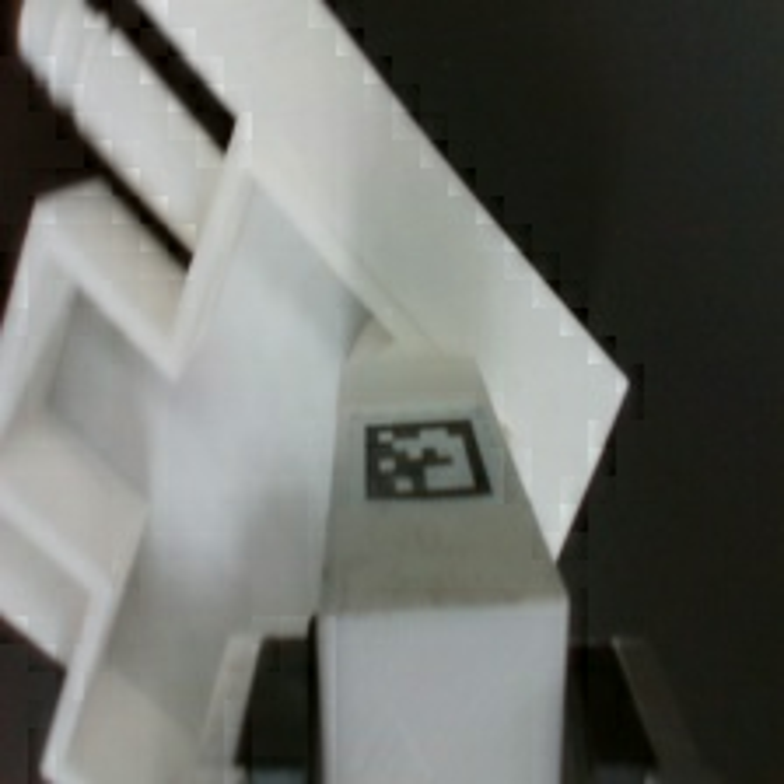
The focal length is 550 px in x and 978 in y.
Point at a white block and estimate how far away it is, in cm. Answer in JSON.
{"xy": [442, 628], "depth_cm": 6.7}
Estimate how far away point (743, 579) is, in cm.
17.9
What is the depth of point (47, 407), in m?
0.153
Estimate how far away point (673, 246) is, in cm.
16.0
